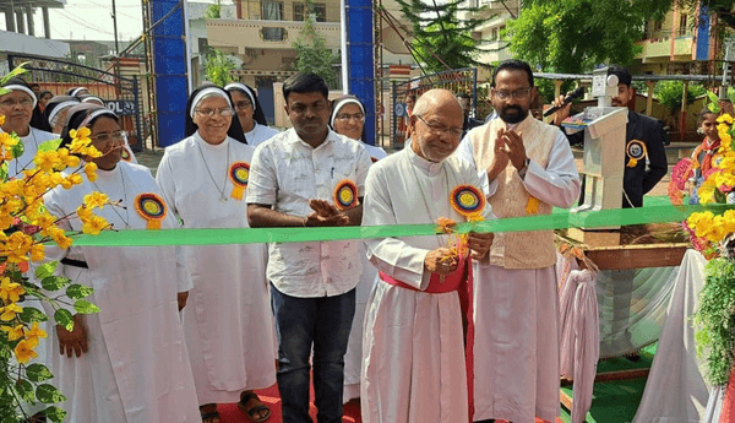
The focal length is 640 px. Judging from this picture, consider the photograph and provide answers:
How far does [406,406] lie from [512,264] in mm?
1012

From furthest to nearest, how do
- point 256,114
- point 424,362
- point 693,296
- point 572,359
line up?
point 256,114 → point 572,359 → point 693,296 → point 424,362

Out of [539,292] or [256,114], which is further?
[256,114]

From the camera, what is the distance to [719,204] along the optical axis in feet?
9.74

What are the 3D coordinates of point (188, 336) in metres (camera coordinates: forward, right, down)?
(3.95, -1.11, 0.78)

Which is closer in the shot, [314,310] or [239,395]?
[314,310]

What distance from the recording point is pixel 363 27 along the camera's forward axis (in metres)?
15.8

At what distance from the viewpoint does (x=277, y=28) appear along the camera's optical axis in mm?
45125

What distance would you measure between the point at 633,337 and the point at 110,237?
3720 mm

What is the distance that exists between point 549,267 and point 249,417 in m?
2.08

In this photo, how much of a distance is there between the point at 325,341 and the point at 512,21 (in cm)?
2450

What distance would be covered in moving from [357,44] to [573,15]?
1014cm

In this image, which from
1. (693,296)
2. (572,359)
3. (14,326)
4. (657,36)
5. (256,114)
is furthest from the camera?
(657,36)

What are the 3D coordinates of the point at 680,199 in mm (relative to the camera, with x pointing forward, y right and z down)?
(3537, 1743, -68)

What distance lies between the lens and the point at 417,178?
3000 millimetres

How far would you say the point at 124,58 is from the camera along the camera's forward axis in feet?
66.8

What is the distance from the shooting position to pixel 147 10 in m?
15.6

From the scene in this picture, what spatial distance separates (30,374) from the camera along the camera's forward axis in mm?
2111

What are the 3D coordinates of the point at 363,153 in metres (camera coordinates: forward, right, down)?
(3.39, -0.02, -0.31)

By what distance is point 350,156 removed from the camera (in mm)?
3320

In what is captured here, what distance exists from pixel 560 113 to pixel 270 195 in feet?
7.86

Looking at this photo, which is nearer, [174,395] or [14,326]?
[14,326]

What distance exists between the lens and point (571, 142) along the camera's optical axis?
4512mm
